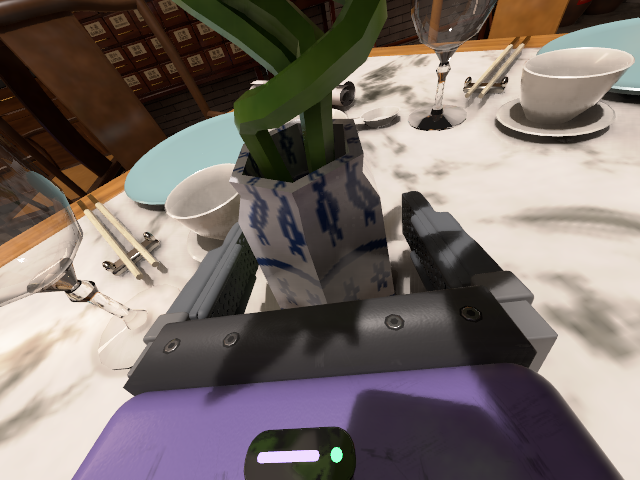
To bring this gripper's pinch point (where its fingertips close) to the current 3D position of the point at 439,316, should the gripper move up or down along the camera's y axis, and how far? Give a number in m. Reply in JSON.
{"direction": "down", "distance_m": 0.027}

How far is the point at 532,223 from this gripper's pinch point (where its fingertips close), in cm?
15.4

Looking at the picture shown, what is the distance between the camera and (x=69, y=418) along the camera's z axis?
153mm

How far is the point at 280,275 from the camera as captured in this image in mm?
110

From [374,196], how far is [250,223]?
4.7 centimetres

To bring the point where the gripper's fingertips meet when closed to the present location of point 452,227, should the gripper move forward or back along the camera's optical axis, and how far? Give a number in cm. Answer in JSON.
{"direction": "back", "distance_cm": 5.2}

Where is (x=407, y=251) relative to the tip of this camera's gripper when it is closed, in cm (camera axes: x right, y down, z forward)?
(6.3, 1.8, 2.9)

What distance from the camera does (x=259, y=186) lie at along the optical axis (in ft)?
0.25

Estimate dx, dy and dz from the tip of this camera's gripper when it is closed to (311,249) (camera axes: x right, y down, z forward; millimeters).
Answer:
(-7, 12, -70)

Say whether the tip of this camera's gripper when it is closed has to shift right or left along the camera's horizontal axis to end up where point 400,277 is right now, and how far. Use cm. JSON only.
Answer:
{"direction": "right", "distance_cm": 5.3}

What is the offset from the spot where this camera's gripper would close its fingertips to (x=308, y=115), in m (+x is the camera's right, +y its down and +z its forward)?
(-0.007, -0.028, -0.083)

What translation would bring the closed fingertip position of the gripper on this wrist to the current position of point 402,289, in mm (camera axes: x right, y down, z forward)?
(52, 43, 10)

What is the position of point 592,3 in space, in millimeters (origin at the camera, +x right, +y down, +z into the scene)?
(2762, -2397, 2413)

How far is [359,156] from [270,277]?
7.1 centimetres

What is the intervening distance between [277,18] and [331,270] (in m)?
0.08

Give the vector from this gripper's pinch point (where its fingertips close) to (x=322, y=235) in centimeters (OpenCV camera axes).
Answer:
(-0.3, 0.7, -7.1)

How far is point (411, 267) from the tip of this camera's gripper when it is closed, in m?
0.07

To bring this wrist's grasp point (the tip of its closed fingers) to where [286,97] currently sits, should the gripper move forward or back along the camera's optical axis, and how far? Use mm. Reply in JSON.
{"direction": "back", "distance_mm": 98}

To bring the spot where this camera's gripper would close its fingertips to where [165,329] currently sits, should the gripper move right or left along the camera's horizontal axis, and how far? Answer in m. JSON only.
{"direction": "left", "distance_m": 0.051}

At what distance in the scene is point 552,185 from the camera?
0.19 m
